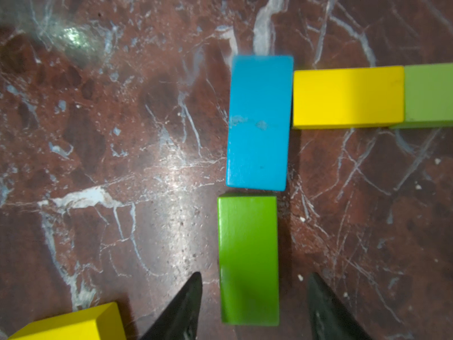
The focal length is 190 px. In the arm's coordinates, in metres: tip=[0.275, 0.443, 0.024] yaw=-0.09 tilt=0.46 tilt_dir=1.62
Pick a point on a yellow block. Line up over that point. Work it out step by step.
Yellow block: at (344, 98)
Spot straight below the gripper: (255, 279)
Error right in the picture ~ 0.042 m
Error up in the picture ~ 0.082 m
Picture right, in the arm's axes = (cos(yaw), sin(yaw)) = (cos(-0.09), sin(-0.09)) = (0.996, -0.090)
Picture up, in the arm's axes = (-sin(yaw), cos(yaw)) = (0.090, 0.996)
Move = error right * picture right + error up * picture up = 0.042 * (0.996, -0.090) + 0.082 * (0.090, 0.996) = (0.049, 0.078) m
Target = tip + move = (0.275, 0.443) + (0.049, 0.078) = (0.324, 0.521) m
Length of the move = sqrt(0.049**2 + 0.078**2) = 0.092 m
Already lined up (within 0.02 m)? 0.092 >= 0.02, so no
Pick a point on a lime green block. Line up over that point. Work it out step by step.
Lime green block: at (247, 214)
Spot straight below the gripper: (255, 279)
Error right in the picture ~ -0.004 m
Error up in the picture ~ 0.031 m
Picture right, in the arm's axes = (cos(yaw), sin(yaw)) = (cos(-0.09), sin(-0.09)) = (0.996, -0.090)
Picture up, in the arm's axes = (-sin(yaw), cos(yaw)) = (0.090, 0.996)
Move = error right * picture right + error up * picture up = -0.004 * (0.996, -0.090) + 0.031 * (0.090, 0.996) = (-0.001, 0.031) m
Target = tip + move = (0.275, 0.443) + (-0.001, 0.031) = (0.274, 0.474) m
Length of the move = sqrt((-0.001)**2 + 0.031**2) = 0.031 m
Already lined up (within 0.02 m)? 0.031 >= 0.02, so no
